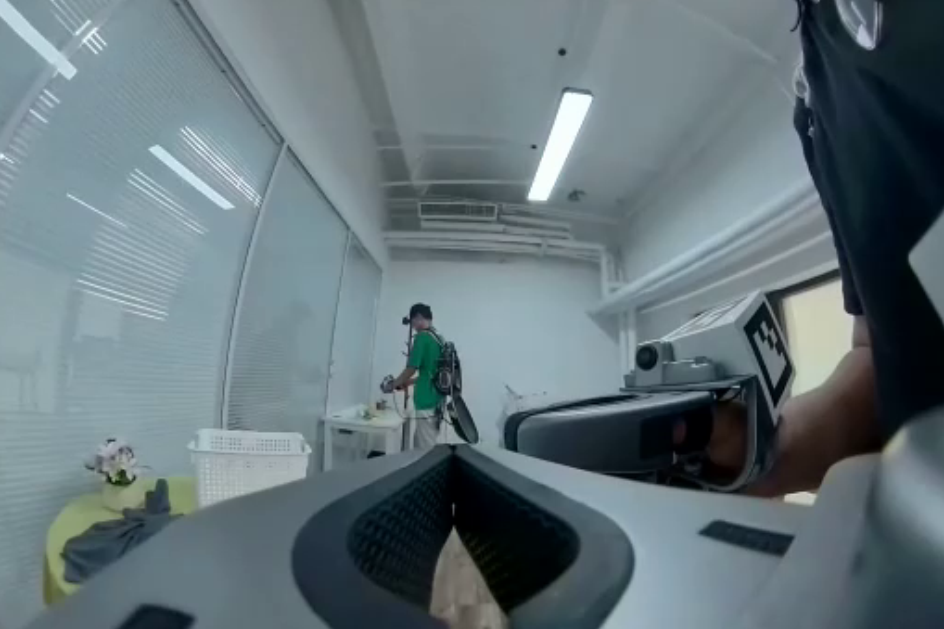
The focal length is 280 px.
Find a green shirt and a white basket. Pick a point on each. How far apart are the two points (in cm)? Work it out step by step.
Green shirt: at (423, 353), depth ≈ 233.5 cm
White basket: at (234, 462), depth ≈ 61.9 cm
Gap across the image ≈ 38.9 cm
Depth gap = 233.5 - 61.9 = 171.6 cm
Straight-line distance = sqrt(gap across the image^2 + depth gap^2) = sqrt(38.9^2 + 171.6^2) = 176.0 cm
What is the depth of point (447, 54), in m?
1.729
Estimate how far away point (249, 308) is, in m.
1.229
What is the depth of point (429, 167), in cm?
303.6
